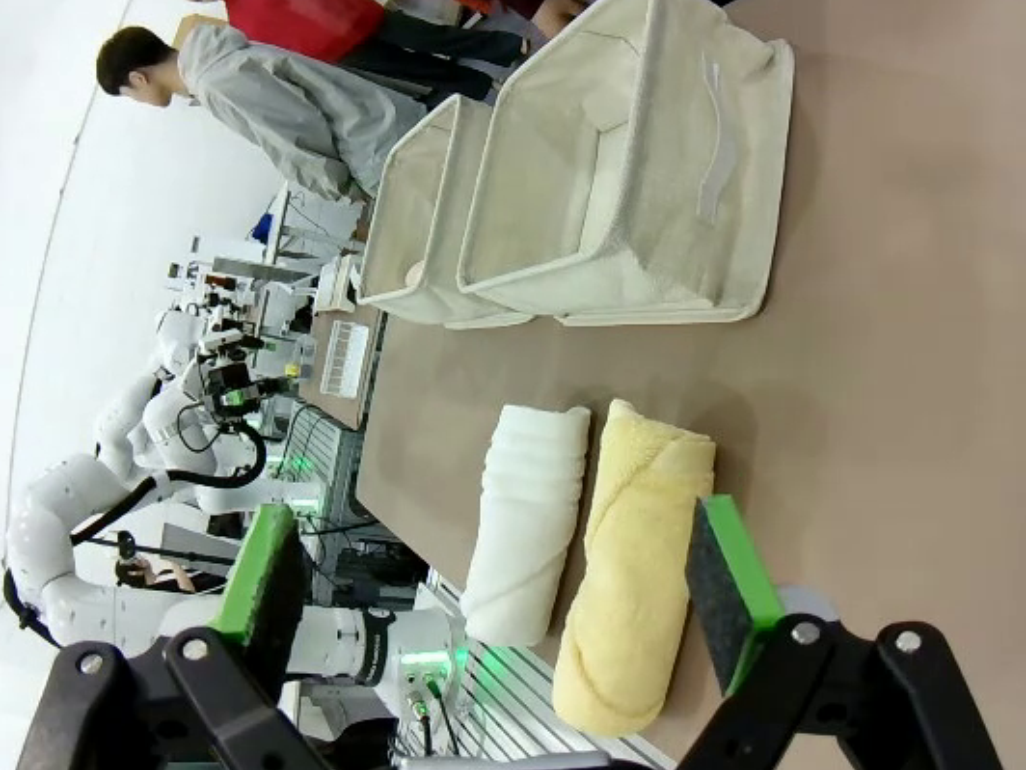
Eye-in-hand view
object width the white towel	0.082 m
